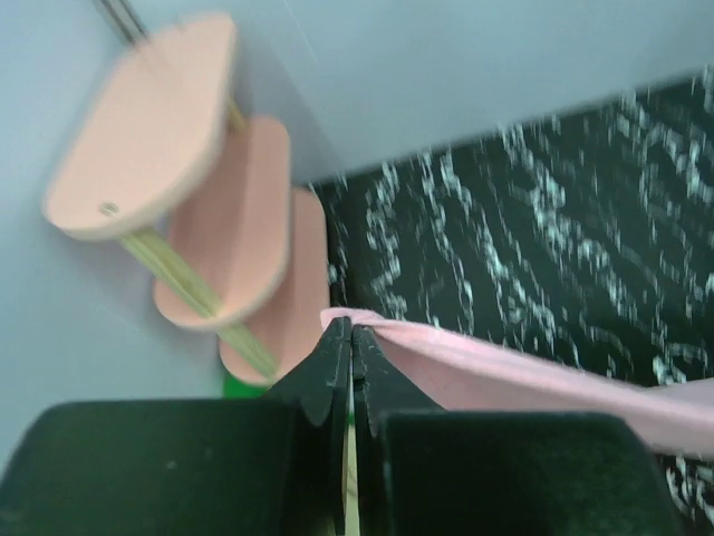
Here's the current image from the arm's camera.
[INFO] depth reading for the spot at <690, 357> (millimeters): 507
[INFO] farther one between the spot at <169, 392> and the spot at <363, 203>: spot at <363, 203>
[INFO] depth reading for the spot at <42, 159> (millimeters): 424
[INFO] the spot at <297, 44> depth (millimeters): 661
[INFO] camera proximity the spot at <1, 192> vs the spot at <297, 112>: spot at <1, 192>
